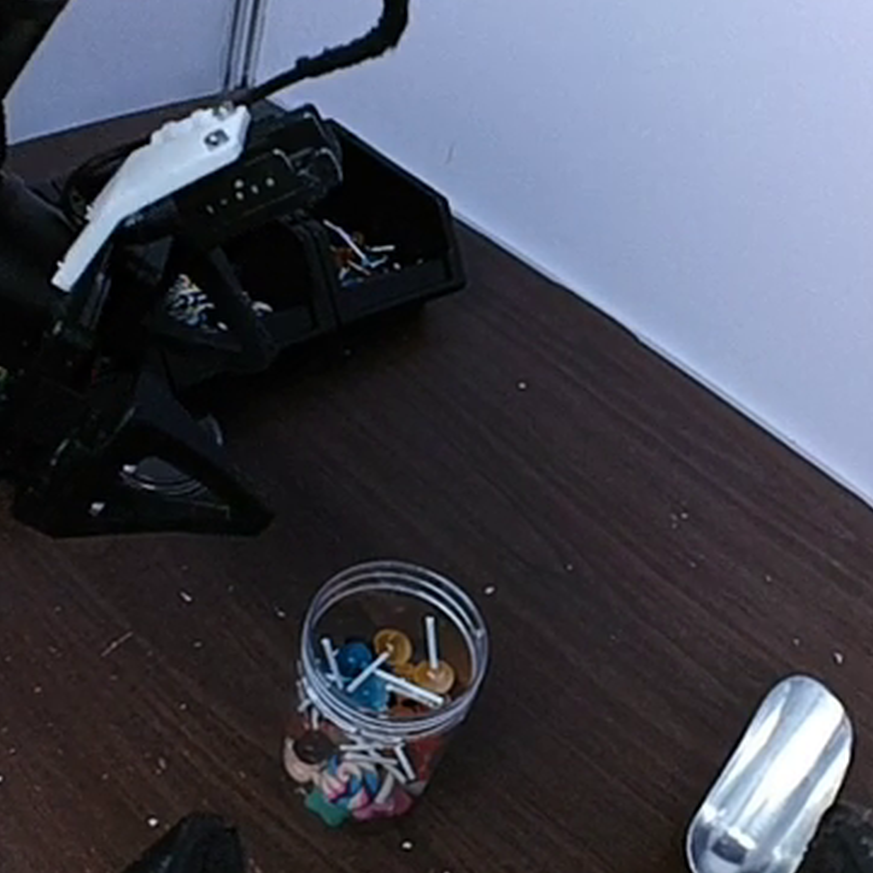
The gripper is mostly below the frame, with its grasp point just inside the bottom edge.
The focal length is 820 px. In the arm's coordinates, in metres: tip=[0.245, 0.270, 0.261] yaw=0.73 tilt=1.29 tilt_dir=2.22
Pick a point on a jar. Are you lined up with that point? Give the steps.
Jar: pixel (391, 645)
Where the gripper would land if lowered vertically: below the picture
Gap right in the picture ≈ -0.002 m
Gap up in the picture ≈ 0.140 m
Picture right, in the arm's axes = (cos(yaw), sin(yaw)) = (cos(0.73), sin(0.73)) = (0.745, 0.667)
Picture up, in the arm's axes = (-sin(yaw), cos(yaw)) = (-0.667, 0.745)
Move = gap right × picture right + gap up × picture up = -0.002 × (0.745, 0.667) + 0.140 × (-0.667, 0.745) = (-0.095, 0.103) m
New position = tip + move = (0.245, 0.270) + (-0.095, 0.103) = (0.150, 0.373) m
Length of the move = √((-0.095)² + 0.103²) = 0.140 m
Lined up (within 0.02 m)? 0.140 ≥ 0.02, so no
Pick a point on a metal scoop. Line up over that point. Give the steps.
Metal scoop: pixel (772, 794)
Where the gripper would land if lowered vertically: below the picture
Gap right in the picture ≈ 0.177 m
Gap up in the picture ≈ 0.108 m
Picture right, in the arm's axes = (cos(yaw), sin(yaw)) = (cos(0.73), sin(0.73)) = (0.745, 0.667)
Picture up, in the arm's axes = (-sin(yaw), cos(yaw)) = (-0.667, 0.745)
Move = gap right × picture right + gap up × picture up = 0.177 × (0.745, 0.667) + 0.108 × (-0.667, 0.745) = (0.060, 0.199) m
New position = tip + move = (0.245, 0.270) + (0.060, 0.199) = (0.305, 0.469) m
Length of the move = √(0.060² + 0.199²) = 0.208 m
Lined up before the move (within 0.02 m)? 0.208 ≥ 0.02, so no
